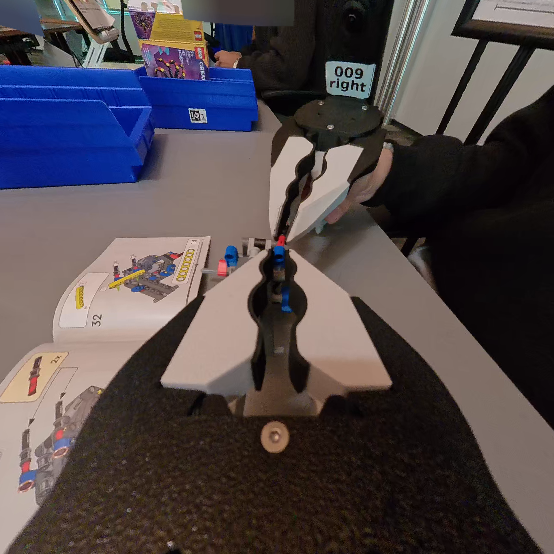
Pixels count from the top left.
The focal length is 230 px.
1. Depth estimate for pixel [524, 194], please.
About 23.6 cm
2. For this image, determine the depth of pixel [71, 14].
About 394.8 cm
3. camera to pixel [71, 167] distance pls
About 31.2 cm
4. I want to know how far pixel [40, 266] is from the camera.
About 22.8 cm
